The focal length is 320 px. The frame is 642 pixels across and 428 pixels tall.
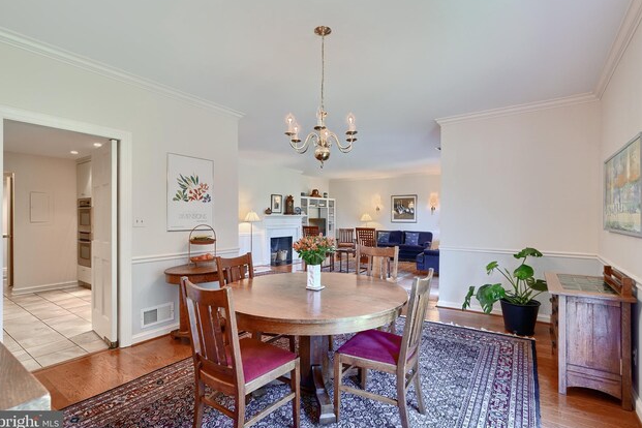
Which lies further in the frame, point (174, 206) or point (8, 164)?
point (8, 164)

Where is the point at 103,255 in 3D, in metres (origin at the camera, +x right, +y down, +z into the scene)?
(-2.15, 0.42, 3.23)

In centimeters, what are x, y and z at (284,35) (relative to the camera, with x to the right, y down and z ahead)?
(-26, -130, 236)

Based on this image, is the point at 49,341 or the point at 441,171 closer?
the point at 49,341

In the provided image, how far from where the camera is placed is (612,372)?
2.18 metres

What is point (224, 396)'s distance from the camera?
7.29ft

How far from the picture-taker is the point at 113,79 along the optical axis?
298 cm

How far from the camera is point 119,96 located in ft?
9.98

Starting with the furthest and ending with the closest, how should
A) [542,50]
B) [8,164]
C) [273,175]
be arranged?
[273,175]
[8,164]
[542,50]

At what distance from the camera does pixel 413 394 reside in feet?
7.41

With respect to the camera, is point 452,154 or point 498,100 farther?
point 452,154

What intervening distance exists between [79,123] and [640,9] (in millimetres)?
4141

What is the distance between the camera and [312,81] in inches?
124

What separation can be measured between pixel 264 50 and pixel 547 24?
203cm

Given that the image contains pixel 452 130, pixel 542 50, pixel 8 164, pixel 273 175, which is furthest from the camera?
pixel 273 175

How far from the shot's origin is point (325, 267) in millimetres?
7818

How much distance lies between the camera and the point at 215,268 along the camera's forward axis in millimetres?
3344

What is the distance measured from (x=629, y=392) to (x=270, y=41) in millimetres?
3444

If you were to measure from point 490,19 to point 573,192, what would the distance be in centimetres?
249

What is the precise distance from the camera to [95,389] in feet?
7.68

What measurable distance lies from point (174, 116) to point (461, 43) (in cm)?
285

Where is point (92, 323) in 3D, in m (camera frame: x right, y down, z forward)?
(-2.51, 1.20, 3.57)

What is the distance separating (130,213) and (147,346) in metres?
1.28
